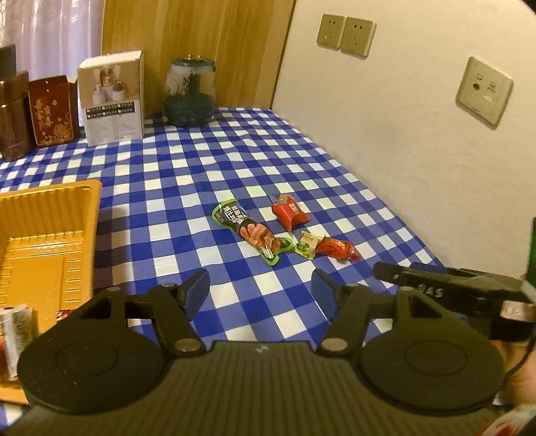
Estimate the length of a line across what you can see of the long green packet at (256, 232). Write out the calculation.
True size ~ 10.8 cm
Endpoints: (220, 203), (280, 252)
Size in pixels = sqrt((280 - 220)**2 + (252 - 203)**2) = 77 px
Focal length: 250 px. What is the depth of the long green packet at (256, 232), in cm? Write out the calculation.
Depth = focal length * true size / size in pixels = 250 * 10.8 / 77 = 35.1 cm
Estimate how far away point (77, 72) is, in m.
0.34
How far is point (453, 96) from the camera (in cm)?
28.3
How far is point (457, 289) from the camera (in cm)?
13.4
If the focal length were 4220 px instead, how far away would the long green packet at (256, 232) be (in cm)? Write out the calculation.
Depth = focal length * true size / size in pixels = 4220 * 10.8 / 77 = 591.9 cm
